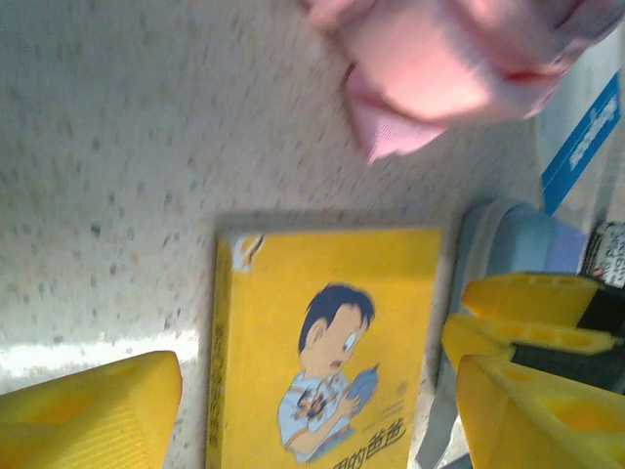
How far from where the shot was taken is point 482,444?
80 millimetres

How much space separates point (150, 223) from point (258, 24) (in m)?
0.09

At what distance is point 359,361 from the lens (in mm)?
215

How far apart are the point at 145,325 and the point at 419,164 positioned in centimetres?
17.6

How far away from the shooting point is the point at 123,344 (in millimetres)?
144

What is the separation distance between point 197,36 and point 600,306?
0.22 m

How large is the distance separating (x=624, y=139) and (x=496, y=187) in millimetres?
329

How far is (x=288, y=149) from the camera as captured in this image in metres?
0.17

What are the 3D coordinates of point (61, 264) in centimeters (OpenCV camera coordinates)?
(-8.4, 1.0, 12.6)

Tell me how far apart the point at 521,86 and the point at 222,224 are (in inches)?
5.56

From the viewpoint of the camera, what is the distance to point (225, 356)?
0.16 meters

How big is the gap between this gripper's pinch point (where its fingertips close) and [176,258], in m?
0.08

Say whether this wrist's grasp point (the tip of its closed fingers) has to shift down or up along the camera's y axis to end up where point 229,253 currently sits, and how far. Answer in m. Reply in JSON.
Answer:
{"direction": "up", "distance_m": 0.026}

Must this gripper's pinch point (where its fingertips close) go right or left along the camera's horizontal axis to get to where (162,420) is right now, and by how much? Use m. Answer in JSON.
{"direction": "left", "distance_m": 0.035}

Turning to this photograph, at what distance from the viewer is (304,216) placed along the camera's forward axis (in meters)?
0.19

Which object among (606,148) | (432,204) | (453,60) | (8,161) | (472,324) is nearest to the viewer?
(8,161)

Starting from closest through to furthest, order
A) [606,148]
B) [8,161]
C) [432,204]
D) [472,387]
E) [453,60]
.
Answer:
[472,387] → [8,161] → [453,60] → [432,204] → [606,148]

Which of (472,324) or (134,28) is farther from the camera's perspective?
(472,324)

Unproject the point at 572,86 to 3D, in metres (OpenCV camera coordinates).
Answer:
(0.245, -0.139, 0.354)

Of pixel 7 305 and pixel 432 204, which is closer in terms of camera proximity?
pixel 7 305

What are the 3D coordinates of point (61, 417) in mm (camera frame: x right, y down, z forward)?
(-48, 35, 72)

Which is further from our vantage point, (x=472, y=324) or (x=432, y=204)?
(x=432, y=204)

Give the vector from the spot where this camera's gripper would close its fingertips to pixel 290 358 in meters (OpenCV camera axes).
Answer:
(-0.012, 0.025, 0.089)

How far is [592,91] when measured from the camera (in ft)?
1.27

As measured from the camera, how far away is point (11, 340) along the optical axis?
12.1cm

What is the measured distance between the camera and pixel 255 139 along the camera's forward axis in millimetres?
161

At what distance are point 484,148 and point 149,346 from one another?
0.837 feet
